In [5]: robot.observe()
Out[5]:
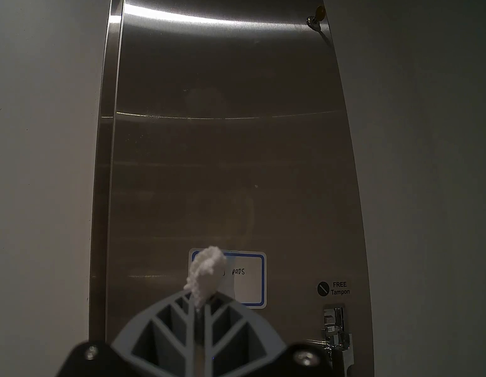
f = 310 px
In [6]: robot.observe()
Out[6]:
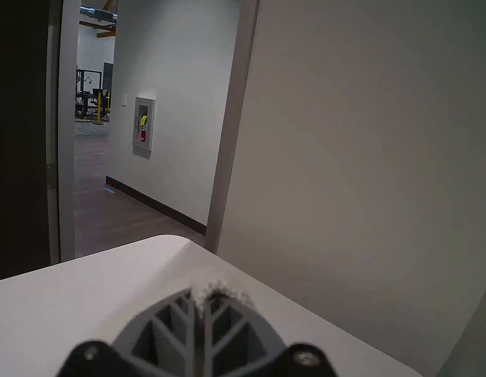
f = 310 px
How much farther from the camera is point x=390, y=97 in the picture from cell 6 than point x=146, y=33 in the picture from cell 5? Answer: 2.4in.
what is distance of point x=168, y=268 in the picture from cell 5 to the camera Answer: Approximately 11.3in.
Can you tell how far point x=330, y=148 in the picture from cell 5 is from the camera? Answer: Approximately 16.5in.
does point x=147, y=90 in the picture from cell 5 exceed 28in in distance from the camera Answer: No.
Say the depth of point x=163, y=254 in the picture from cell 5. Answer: Approximately 11.3in.
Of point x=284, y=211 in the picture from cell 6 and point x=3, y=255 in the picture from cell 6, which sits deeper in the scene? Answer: Point x=3, y=255 in the picture from cell 6.
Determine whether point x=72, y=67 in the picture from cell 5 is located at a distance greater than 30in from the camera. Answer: No.
